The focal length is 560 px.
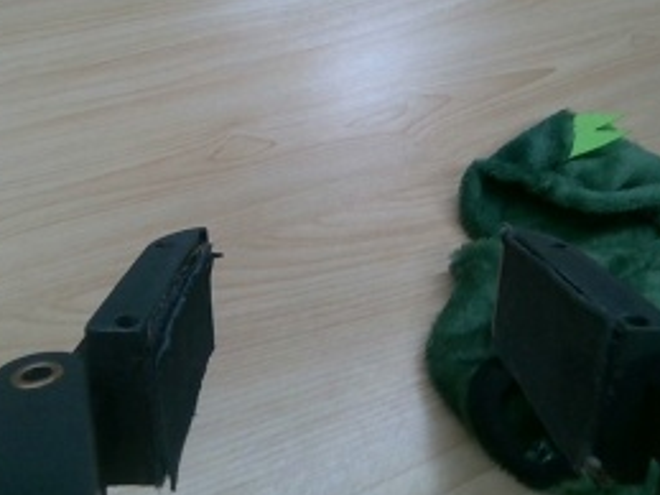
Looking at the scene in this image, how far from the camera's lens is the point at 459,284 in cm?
20.6

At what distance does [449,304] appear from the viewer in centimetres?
20.5

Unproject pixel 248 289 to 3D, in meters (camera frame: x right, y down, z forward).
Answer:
(-0.031, 0.016, 0.210)

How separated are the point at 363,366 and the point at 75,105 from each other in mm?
185

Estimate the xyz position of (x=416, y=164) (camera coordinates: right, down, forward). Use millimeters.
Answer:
(40, -38, 259)

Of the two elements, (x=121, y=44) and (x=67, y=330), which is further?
(x=121, y=44)

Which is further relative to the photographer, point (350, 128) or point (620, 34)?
point (620, 34)

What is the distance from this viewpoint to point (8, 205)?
0.723 ft

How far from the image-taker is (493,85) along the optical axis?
0.30m

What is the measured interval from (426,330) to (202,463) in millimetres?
92

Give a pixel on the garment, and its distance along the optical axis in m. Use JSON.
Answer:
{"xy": [651, 225], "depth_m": 0.234}

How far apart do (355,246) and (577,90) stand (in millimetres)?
169

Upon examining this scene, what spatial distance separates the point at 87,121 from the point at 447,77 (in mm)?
186

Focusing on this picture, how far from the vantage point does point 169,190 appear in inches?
9.23

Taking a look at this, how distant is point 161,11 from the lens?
0.31 m

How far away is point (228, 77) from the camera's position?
282 mm

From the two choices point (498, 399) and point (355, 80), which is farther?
point (355, 80)

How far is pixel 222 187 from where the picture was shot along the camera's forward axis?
0.24m
